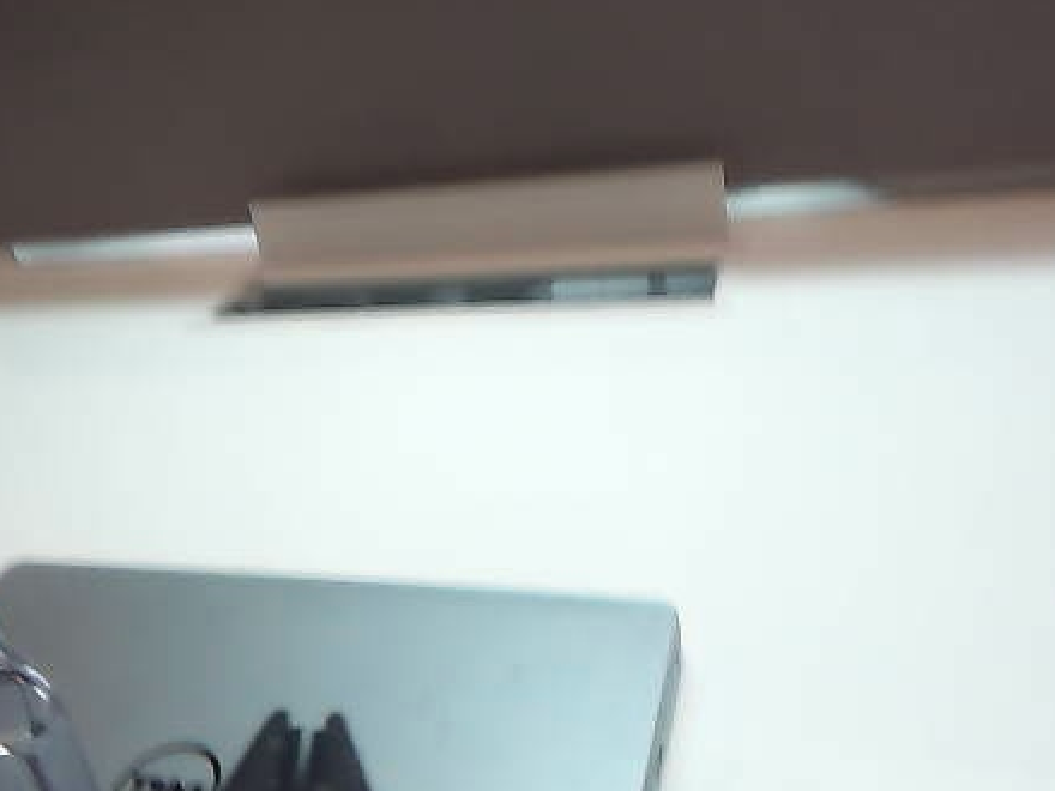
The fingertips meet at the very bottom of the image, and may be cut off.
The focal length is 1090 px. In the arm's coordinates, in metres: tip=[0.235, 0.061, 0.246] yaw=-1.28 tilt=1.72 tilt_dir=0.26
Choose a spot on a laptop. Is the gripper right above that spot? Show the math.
Laptop: at (423, 725)
Spot straight below the gripper: below the picture
Offset right in the picture ≈ -0.032 m
Offset up in the picture ≈ 0.225 m
Picture right, in the arm's axes = (cos(yaw), sin(yaw)) = (cos(-1.28), sin(-1.28)) = (0.287, -0.958)
Picture up, in the arm's axes = (-sin(yaw), cos(yaw)) = (0.958, 0.287)
Move = offset right * picture right + offset up * picture up = -0.032 * (0.287, -0.958) + 0.225 * (0.958, 0.287) = (0.206, 0.095) m
Goal = tip + move = (0.235, 0.061) + (0.206, 0.095) = (0.441, 0.156) m
Length of the move = sqrt(0.206^2 + 0.095^2) = 0.227 m
Lined up (within 0.02 m)? 0.227 >= 0.02, so no
